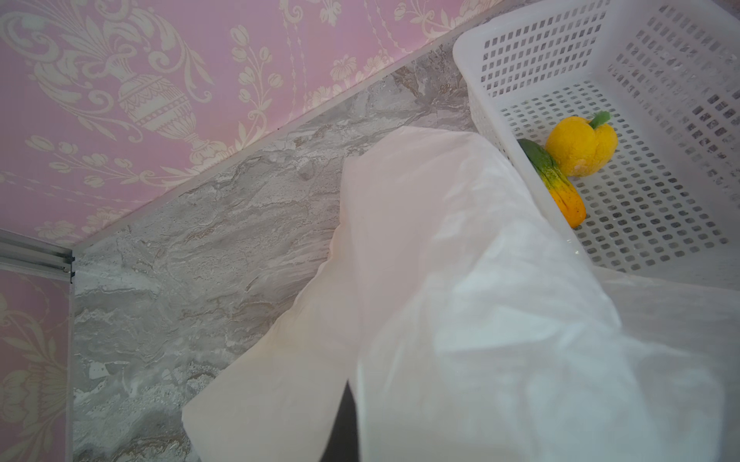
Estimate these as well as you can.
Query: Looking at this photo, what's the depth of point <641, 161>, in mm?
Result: 330
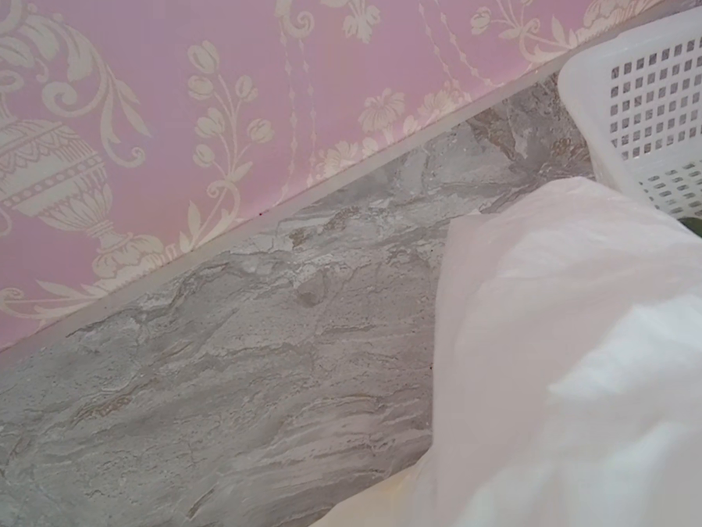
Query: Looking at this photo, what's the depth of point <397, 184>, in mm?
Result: 521
